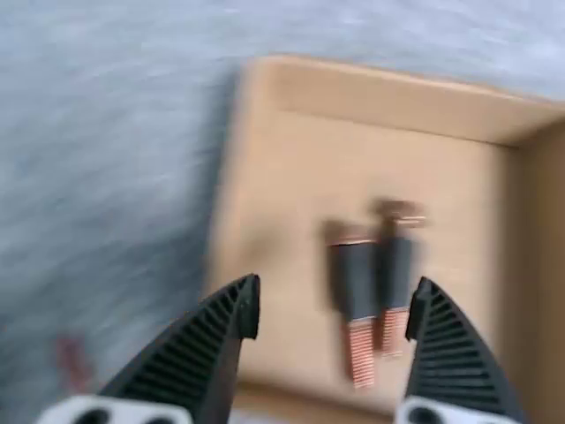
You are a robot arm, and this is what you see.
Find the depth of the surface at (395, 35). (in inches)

9.8 in.

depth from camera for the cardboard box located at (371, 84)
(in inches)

7.7 in.

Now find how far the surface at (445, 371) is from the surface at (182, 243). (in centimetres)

15.4 cm.

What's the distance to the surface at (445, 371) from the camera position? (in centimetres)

8.7 cm.

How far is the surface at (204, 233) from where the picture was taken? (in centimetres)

21.1 cm.

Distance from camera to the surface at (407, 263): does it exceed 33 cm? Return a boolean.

False

